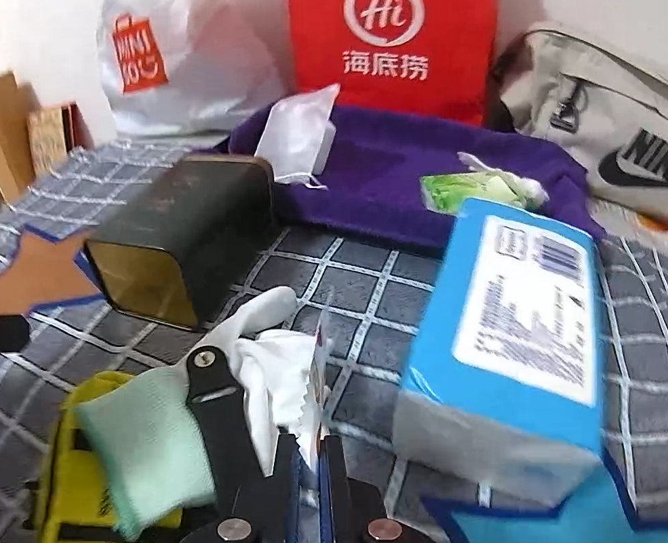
The tissue pack near x=511, y=340 has a depth from the camera of 16.3 cm.
The white bag near x=165, y=49 lies at roughly 40.1 cm from the camera.
The picture puts the mint cloth near x=146, y=434 at a depth of 15.7 cm.
The direct distance between the white bag near x=165, y=49 and the red bag near x=387, y=14 works out to 24.5 cm.
The spot at pixel x=283, y=423 lies at a distance from the tissue pack near x=511, y=340 of about 10.4 cm.
Seen from the camera, of the spot at pixel x=106, y=250 and the yellow pouch near x=76, y=522 the further one is the spot at pixel x=106, y=250.
The camera sees the spot at pixel x=374, y=258 at a depth of 29.5 cm.
From where the picture was taken, the white cloth near x=274, y=353 is about 19.4 cm away.
